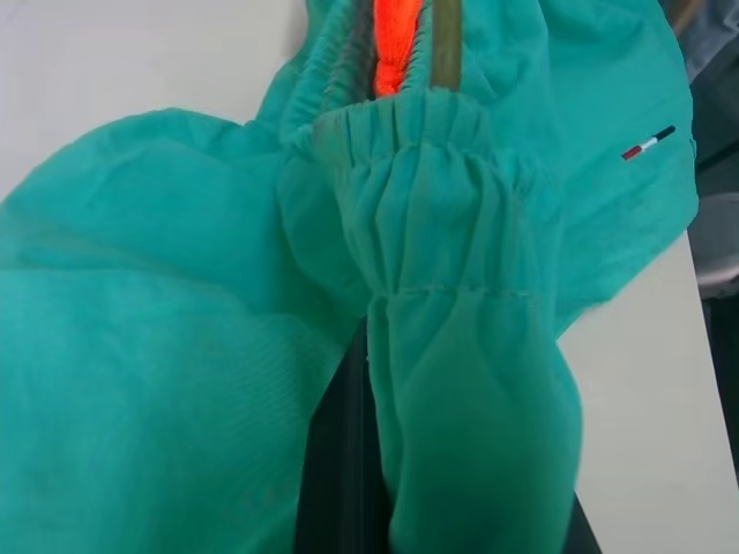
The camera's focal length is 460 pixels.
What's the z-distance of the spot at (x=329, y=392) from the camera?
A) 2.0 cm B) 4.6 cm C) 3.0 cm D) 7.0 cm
D) 7.0 cm
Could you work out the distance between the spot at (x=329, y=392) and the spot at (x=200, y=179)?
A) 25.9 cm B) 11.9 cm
B) 11.9 cm
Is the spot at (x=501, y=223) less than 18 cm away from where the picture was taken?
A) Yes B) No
A) Yes
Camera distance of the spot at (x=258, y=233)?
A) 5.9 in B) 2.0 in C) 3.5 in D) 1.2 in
A) 5.9 in
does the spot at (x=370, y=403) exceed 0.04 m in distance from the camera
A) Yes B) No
A) Yes
